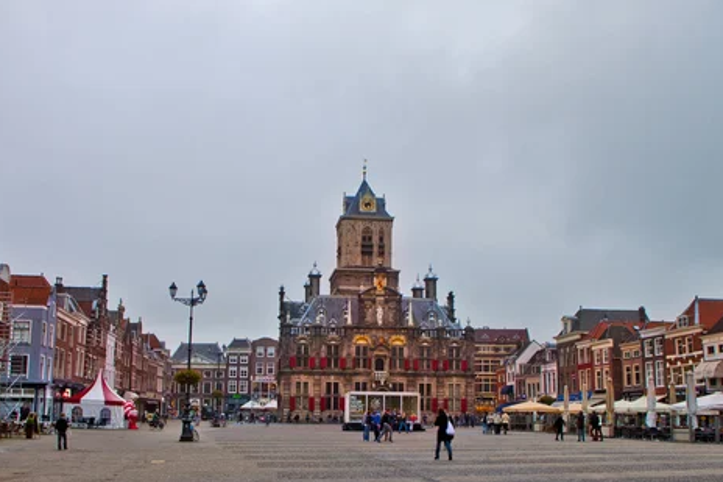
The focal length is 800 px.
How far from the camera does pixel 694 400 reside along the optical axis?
40.7m

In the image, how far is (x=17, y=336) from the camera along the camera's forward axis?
5894cm

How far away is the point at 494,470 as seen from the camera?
20.5 metres

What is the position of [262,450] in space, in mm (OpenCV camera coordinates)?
(-3863, 8149, 30849)

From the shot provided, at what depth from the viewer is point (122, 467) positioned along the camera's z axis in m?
21.2

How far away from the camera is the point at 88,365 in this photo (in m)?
74.6

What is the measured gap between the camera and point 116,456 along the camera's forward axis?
26038 mm

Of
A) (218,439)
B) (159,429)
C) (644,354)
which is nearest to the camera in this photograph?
(218,439)

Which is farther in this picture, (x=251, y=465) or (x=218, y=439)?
(x=218, y=439)

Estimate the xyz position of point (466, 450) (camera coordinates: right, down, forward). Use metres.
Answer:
(4.13, 8.22, 31.25)

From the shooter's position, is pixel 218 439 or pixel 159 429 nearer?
pixel 218 439

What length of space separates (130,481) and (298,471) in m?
4.39

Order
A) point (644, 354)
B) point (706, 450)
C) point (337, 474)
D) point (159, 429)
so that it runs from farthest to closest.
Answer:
point (644, 354)
point (159, 429)
point (706, 450)
point (337, 474)

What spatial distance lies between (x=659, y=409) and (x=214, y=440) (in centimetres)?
2524

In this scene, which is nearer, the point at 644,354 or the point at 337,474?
the point at 337,474

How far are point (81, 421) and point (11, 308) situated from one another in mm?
12835

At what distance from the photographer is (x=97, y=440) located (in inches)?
1483

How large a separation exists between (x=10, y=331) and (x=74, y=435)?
12.9 metres

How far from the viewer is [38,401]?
5969cm

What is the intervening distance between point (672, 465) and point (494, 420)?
36630mm

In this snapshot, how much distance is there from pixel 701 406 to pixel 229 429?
36642 millimetres

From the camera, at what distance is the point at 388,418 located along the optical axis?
4272 cm

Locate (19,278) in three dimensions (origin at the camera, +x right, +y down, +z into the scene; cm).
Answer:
(-2821, 308, 6515)
